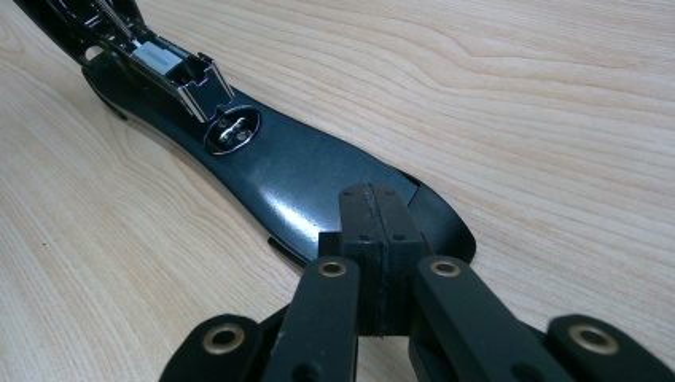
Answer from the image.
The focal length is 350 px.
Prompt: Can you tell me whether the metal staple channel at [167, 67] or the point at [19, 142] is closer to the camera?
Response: the metal staple channel at [167, 67]

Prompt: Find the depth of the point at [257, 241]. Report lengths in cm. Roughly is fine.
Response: 14 cm

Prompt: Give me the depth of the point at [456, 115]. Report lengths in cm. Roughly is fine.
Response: 15 cm

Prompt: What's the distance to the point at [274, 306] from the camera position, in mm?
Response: 121 mm

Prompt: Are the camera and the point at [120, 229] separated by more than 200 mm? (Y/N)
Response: N

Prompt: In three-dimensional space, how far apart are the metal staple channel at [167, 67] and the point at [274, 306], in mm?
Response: 103 mm

